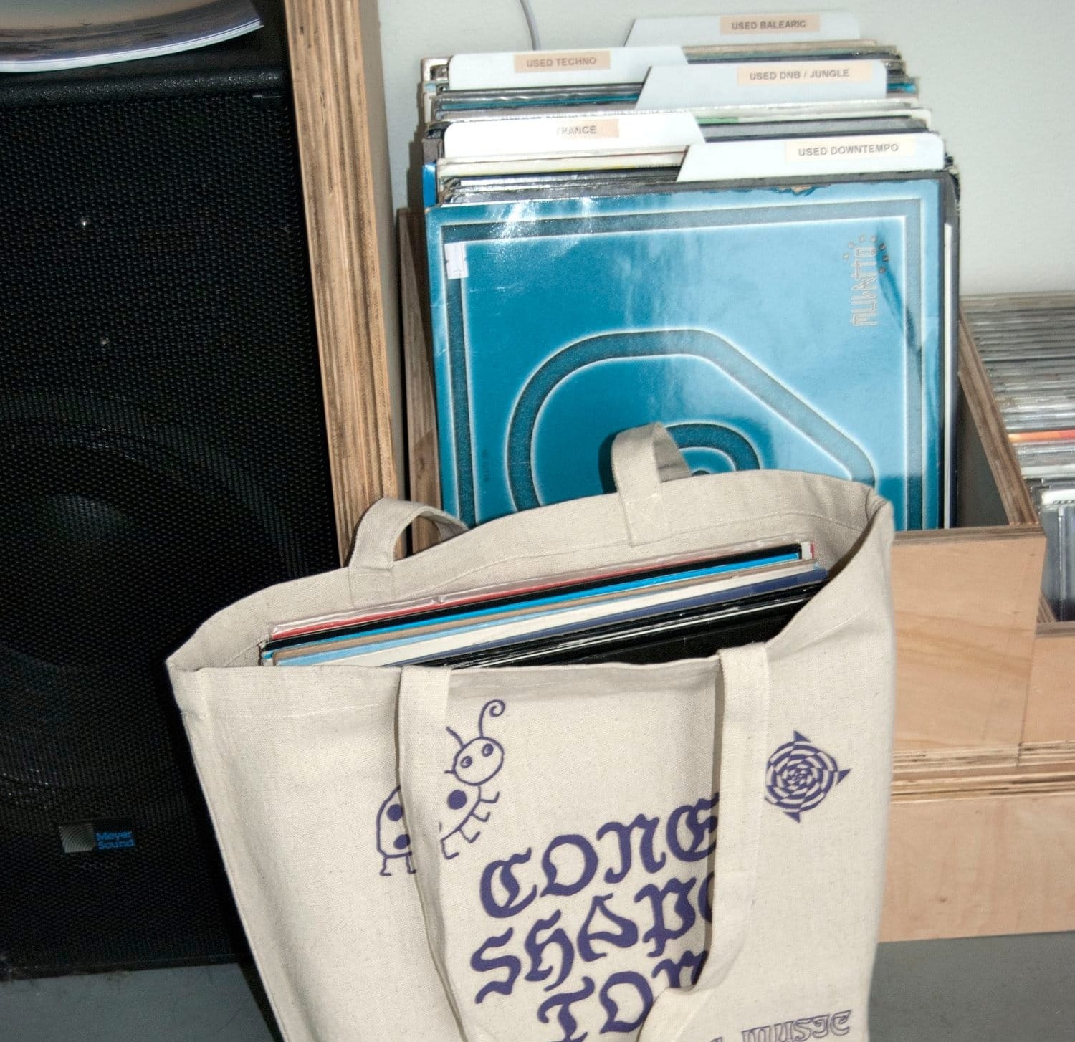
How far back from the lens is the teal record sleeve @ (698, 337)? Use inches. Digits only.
45.8
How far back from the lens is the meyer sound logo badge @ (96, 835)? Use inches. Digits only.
44.6
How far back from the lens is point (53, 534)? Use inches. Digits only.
40.8
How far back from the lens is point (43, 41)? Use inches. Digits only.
38.7
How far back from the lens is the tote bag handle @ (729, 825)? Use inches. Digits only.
37.4
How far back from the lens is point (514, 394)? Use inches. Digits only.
46.2
